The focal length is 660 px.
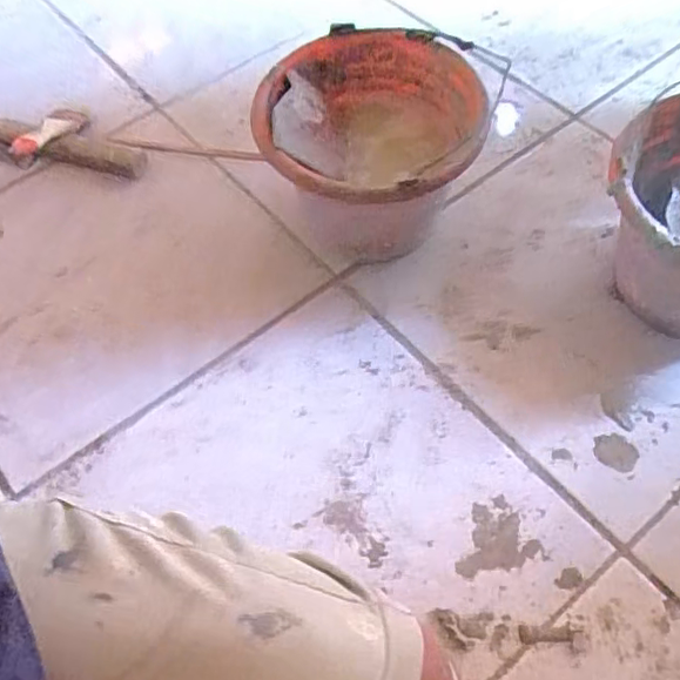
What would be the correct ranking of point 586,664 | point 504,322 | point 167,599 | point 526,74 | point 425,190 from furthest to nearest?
point 526,74 → point 504,322 → point 425,190 → point 586,664 → point 167,599

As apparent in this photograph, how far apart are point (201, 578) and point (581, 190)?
766 millimetres

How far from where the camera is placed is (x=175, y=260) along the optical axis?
845 millimetres

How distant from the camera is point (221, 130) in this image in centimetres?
93.2

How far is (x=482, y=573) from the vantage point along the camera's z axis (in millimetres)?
573

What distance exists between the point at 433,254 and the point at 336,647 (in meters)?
0.60

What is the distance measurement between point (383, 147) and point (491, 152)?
16.6 cm

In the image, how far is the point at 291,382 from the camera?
0.69 meters

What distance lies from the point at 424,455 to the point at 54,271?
1.588ft

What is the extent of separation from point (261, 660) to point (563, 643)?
44.6 centimetres

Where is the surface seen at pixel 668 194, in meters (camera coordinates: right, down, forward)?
(0.341, -0.151, 0.684)

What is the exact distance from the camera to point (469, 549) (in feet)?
1.92

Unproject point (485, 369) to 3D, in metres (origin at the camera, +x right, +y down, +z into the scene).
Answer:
(0.151, 0.031, 0.683)

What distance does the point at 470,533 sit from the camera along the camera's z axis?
23.36 inches

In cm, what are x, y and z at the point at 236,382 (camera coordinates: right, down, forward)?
(-10.9, 4.5, 69.9)

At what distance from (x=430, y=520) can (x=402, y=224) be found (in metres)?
0.30

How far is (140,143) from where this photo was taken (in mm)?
879

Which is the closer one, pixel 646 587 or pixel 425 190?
pixel 646 587

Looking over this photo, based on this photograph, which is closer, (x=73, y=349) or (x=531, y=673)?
(x=531, y=673)

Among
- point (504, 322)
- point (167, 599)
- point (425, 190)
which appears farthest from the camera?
point (504, 322)

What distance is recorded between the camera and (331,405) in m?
0.67

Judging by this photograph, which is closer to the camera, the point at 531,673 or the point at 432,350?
the point at 531,673

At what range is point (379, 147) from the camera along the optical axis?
76.0cm
